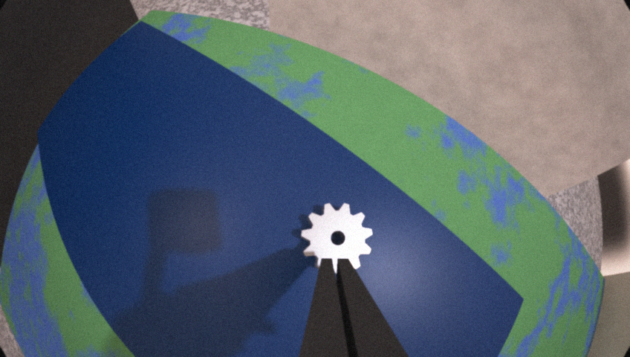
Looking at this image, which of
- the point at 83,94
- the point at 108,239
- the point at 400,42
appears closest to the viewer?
the point at 108,239

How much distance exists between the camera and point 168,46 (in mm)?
188

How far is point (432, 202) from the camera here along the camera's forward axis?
0.523ft

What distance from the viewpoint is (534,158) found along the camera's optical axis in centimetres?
46.1

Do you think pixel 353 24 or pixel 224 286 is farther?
pixel 353 24

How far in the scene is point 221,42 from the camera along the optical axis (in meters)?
0.194

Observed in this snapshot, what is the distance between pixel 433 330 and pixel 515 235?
0.136 m

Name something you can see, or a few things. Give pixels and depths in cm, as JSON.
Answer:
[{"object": "gear", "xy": [346, 233], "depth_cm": 13.1}]

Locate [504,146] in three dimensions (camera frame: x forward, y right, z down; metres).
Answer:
(0.518, 0.602, -0.100)

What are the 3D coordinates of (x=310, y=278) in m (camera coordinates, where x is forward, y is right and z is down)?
(0.133, -0.003, 0.064)

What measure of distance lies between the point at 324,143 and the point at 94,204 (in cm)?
21.1

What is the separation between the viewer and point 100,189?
13.1 centimetres

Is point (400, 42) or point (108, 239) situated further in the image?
point (400, 42)

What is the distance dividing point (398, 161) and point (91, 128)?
0.311 m

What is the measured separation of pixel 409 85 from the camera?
1.841ft

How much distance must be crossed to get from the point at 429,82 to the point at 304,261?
58.8 centimetres

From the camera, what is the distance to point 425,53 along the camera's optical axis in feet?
1.464

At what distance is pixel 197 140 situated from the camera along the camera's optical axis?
0.507 ft
